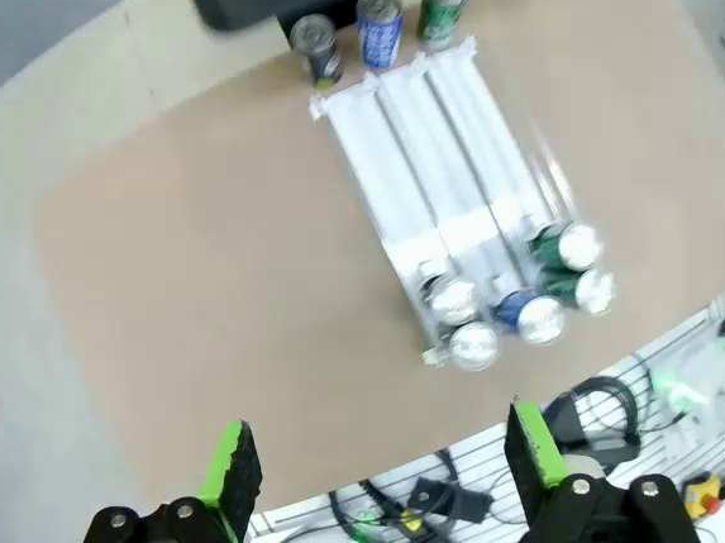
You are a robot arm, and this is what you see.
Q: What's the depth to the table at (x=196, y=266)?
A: about 595 millimetres
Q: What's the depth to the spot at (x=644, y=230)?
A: about 590 millimetres
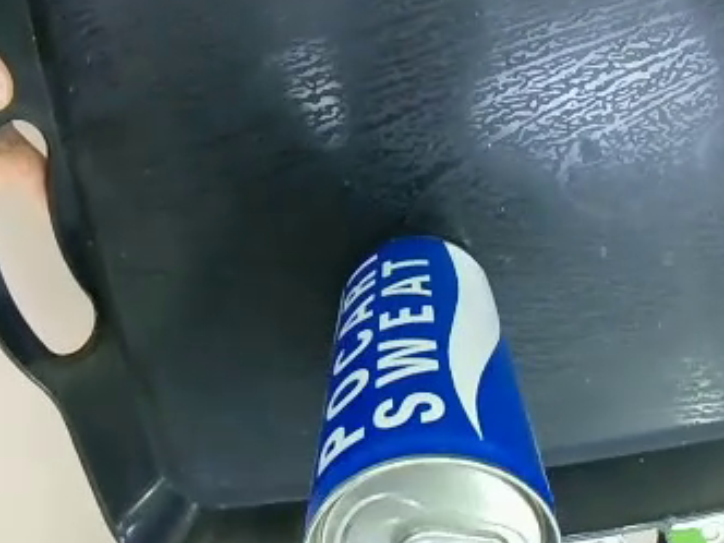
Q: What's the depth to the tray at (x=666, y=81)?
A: about 260 millimetres
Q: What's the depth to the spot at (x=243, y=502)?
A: about 334 millimetres
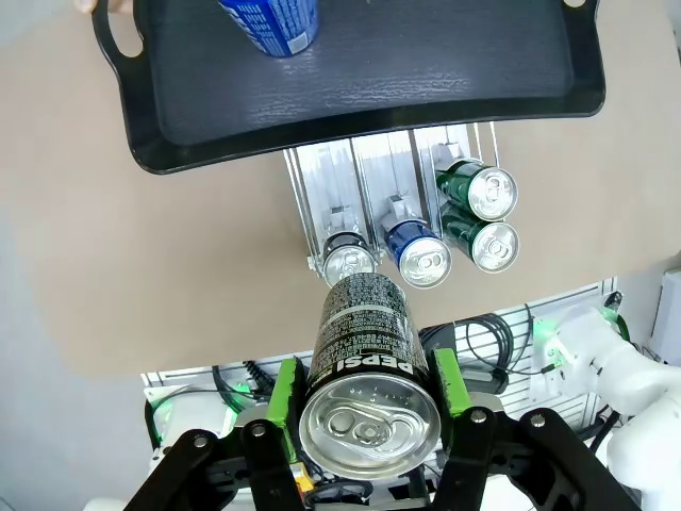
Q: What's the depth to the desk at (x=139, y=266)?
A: about 498 millimetres
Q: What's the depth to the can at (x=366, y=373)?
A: about 116 millimetres
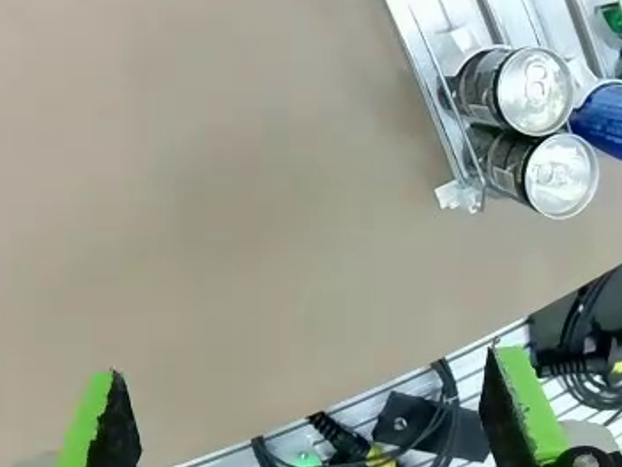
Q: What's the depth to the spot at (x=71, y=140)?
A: about 443 millimetres
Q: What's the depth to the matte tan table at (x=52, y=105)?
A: about 434 millimetres
